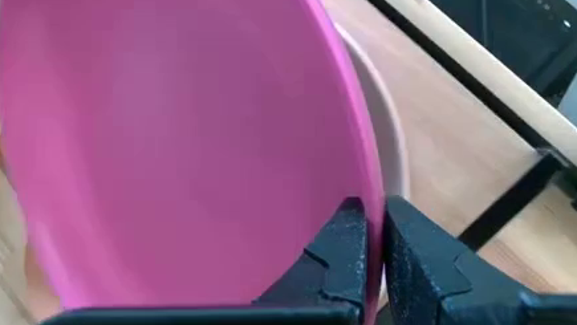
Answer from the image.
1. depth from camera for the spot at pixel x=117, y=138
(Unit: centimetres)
19.7
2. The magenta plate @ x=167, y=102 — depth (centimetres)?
17.3
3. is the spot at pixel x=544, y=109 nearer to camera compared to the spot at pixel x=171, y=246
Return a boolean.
false
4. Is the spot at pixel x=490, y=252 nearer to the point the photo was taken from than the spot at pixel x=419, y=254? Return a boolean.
false
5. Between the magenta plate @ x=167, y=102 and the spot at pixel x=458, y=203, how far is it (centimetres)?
15.2
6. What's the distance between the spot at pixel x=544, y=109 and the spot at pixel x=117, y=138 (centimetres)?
30.8
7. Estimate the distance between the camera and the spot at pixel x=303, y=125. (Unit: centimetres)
12.5
